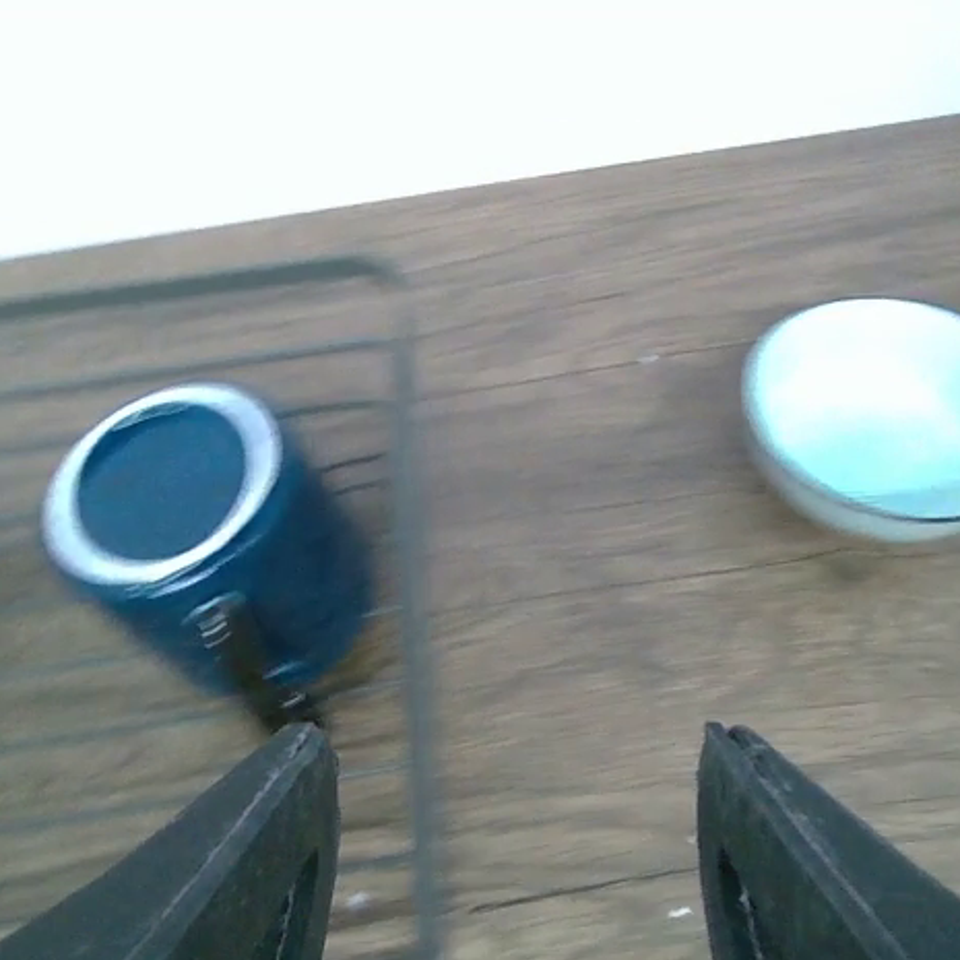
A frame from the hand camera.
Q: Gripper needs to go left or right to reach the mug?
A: Left
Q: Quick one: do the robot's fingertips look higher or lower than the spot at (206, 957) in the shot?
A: Higher
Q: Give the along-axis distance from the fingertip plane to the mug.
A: 142mm
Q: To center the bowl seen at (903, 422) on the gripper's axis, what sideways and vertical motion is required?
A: 167mm right, then 51mm down
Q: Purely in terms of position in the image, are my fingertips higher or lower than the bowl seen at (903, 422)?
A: Lower
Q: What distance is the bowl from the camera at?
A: 347mm
